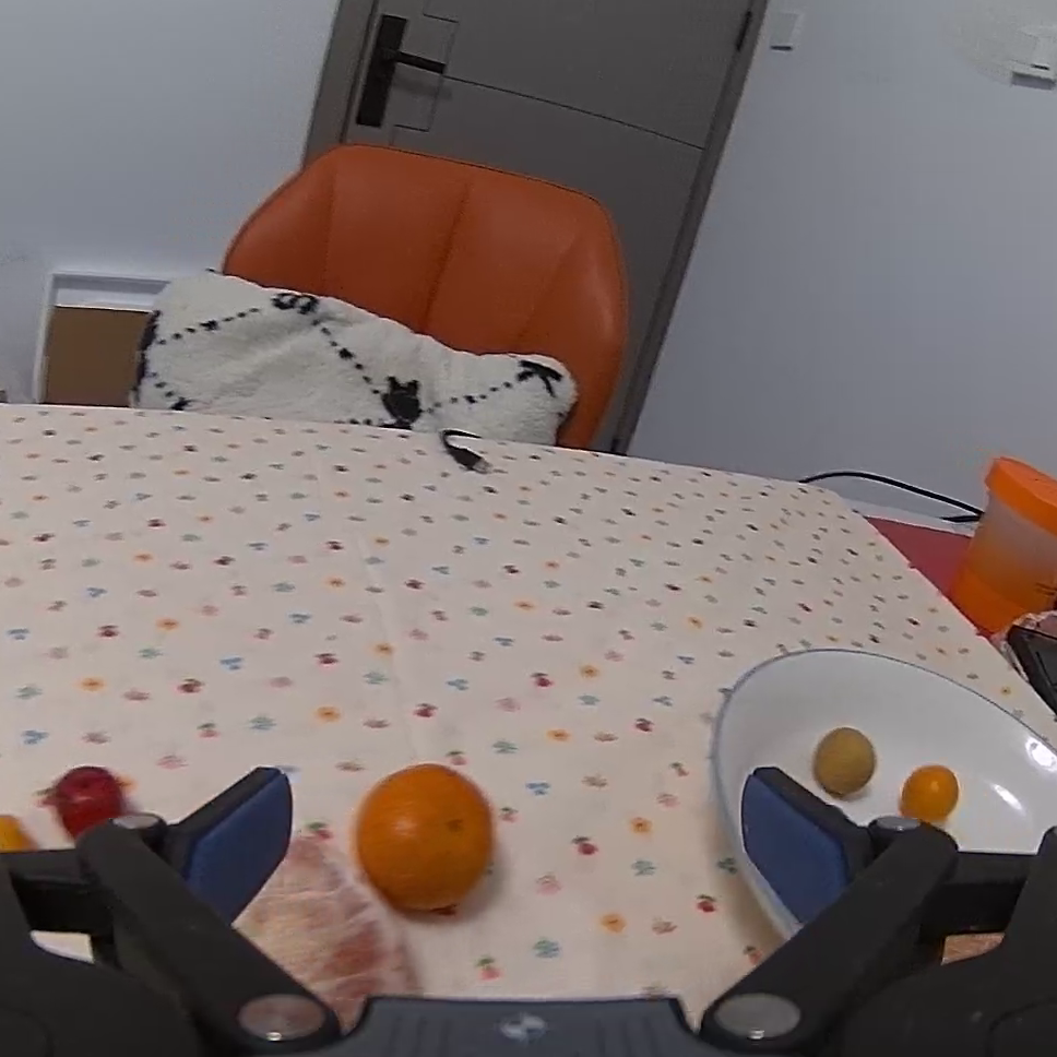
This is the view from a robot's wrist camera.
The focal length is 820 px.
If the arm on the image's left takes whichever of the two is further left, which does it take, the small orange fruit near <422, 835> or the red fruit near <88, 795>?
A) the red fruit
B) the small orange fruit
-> A) the red fruit
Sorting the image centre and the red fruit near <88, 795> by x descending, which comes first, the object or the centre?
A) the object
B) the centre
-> B) the centre
